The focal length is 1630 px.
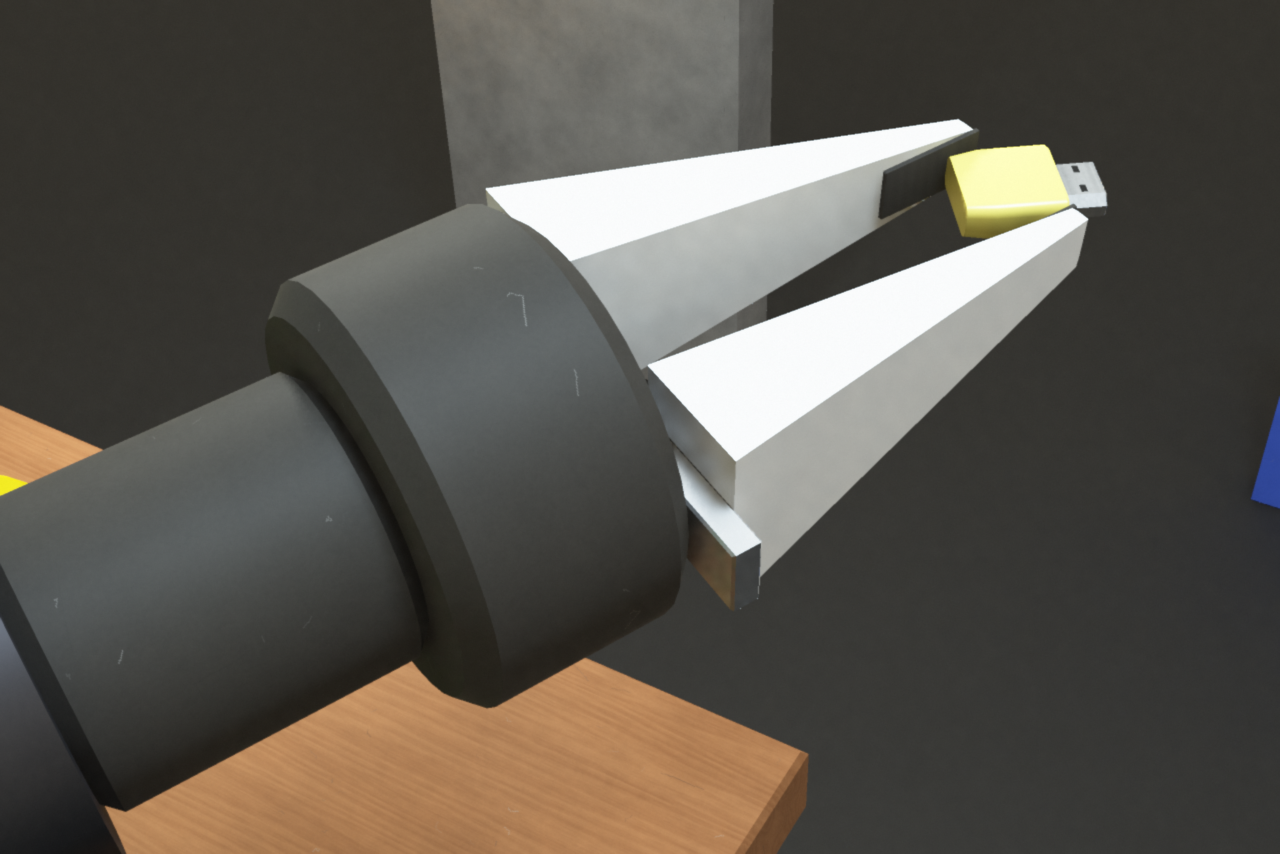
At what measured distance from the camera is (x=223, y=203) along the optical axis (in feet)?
6.538

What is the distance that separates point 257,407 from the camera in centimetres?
26.5

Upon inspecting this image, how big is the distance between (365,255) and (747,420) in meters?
0.070

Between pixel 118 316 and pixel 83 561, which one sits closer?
pixel 83 561

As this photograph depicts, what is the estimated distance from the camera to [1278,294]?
70.01 inches

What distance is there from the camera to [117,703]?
0.799 ft

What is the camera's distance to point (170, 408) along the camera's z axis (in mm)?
1689

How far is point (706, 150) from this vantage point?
1477mm

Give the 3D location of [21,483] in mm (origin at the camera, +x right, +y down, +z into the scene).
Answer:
(-211, 19, 557)

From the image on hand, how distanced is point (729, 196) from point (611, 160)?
1.246 meters

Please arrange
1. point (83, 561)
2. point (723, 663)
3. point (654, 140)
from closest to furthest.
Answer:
point (83, 561) < point (723, 663) < point (654, 140)

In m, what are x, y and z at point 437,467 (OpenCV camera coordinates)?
(-0.031, 0.006, 0.248)

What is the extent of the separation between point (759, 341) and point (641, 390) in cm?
3.2

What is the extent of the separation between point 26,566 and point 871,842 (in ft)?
3.561

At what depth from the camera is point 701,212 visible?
0.312 metres

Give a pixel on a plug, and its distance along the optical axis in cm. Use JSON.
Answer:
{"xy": [1017, 189], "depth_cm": 33.1}

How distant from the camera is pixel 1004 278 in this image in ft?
1.005

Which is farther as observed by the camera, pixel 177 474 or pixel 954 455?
pixel 954 455
